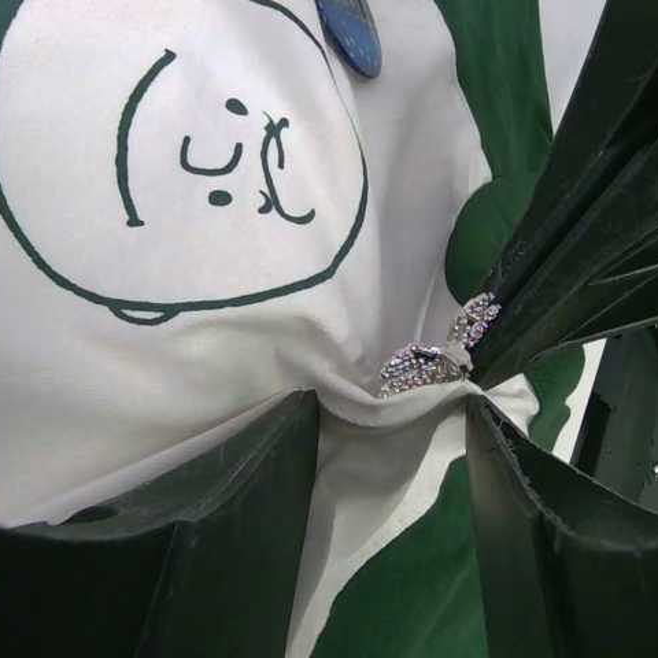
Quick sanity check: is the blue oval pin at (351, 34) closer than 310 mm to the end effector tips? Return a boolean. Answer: true
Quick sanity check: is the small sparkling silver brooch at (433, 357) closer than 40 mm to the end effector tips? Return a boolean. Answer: true
